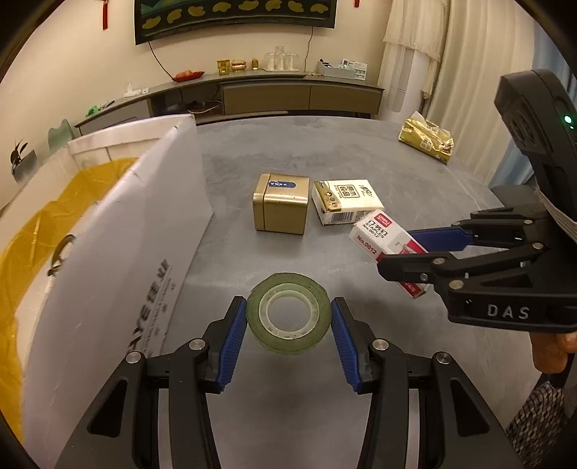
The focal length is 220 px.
Which of the gold packet at column 426, row 140 or the white tissue pack at column 346, row 200 is the shorter distance from the camera? Answer: white tissue pack
Between the sideboard at column 289, row 93 and the grey table at column 361, row 162, which is at greater depth? Answer: sideboard
Which one is closer to the lens, the spot at column 396, row 124 or the gold tin at column 281, row 207, in this image? Answer: gold tin at column 281, row 207
What distance is the white cardboard box at column 119, row 230 from the camera at? (Unit: mm) Answer: 95
Estimate how far the gold packet at column 426, row 140 lies from the white tissue pack at column 346, row 200 in the physical scene. (Unit: mm) Answer: 343
